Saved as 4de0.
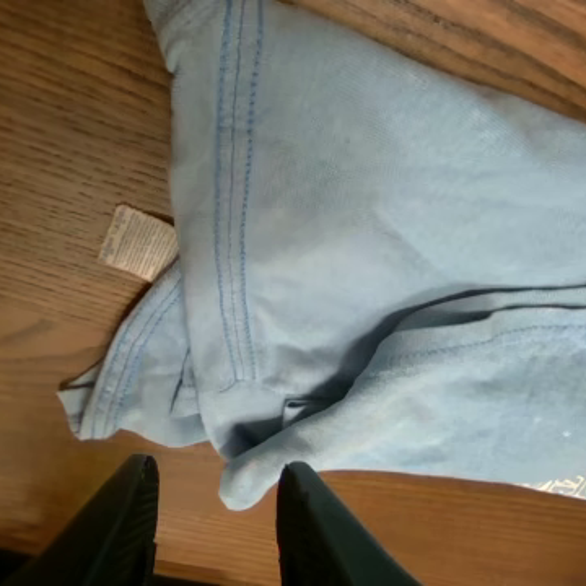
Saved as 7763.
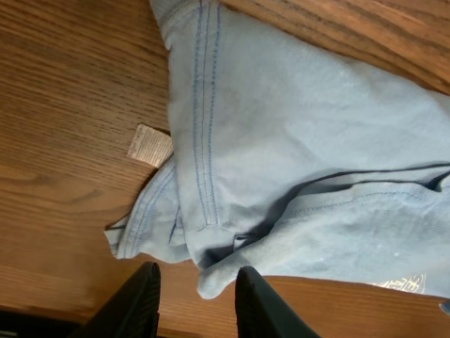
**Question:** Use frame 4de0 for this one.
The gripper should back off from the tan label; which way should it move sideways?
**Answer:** right

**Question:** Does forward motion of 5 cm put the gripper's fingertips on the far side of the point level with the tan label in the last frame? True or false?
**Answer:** false

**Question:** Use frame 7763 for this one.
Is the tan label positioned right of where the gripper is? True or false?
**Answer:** false

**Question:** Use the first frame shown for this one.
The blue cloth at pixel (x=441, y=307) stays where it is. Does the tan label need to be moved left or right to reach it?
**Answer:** right

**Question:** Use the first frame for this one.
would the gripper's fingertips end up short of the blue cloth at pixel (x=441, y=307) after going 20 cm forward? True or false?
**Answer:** false

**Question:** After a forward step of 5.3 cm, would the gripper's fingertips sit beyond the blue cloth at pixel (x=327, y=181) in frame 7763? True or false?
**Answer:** false

